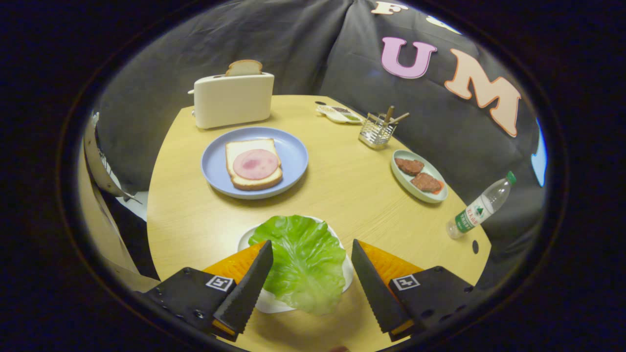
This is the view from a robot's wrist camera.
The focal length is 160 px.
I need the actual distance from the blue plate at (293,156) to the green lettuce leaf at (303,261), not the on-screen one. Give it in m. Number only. 0.230
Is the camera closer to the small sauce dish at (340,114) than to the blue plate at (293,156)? no
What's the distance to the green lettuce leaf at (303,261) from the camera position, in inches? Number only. 6.0
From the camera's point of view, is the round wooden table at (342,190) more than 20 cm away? yes
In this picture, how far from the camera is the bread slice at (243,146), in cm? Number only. 28.2
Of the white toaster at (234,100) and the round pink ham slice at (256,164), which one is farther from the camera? white toaster
